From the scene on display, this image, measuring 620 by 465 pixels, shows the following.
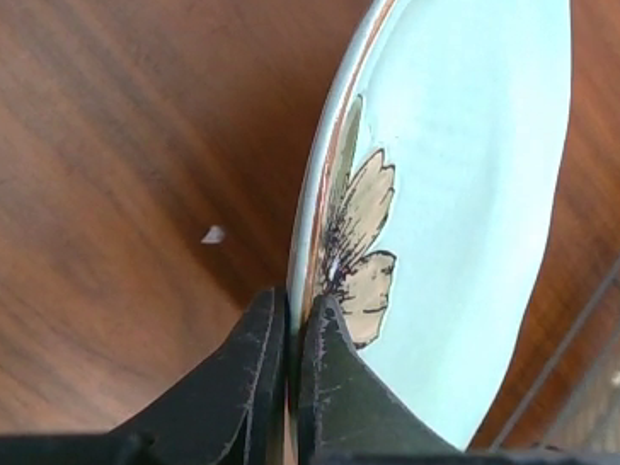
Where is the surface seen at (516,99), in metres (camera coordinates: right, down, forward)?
(0.070, -0.045, 0.219)

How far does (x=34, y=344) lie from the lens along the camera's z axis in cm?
24.9

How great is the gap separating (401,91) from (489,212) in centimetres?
6.9

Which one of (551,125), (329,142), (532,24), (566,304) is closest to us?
(329,142)

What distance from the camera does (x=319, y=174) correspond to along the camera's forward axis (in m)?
0.13

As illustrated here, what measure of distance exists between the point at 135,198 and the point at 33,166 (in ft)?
0.13

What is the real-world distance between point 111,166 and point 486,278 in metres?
0.15

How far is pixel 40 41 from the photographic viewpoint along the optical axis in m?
0.24

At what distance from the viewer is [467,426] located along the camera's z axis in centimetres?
22.9

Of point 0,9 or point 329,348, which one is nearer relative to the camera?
point 329,348

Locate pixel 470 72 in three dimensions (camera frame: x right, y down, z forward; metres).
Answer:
(0.049, -0.049, 0.198)

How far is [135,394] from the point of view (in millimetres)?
264

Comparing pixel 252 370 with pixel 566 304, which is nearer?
pixel 252 370

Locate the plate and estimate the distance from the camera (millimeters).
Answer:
(464, 111), 201 millimeters

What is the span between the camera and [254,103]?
0.918 ft

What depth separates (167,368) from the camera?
0.27 m

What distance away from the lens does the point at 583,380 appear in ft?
1.18

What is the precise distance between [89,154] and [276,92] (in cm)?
8.1
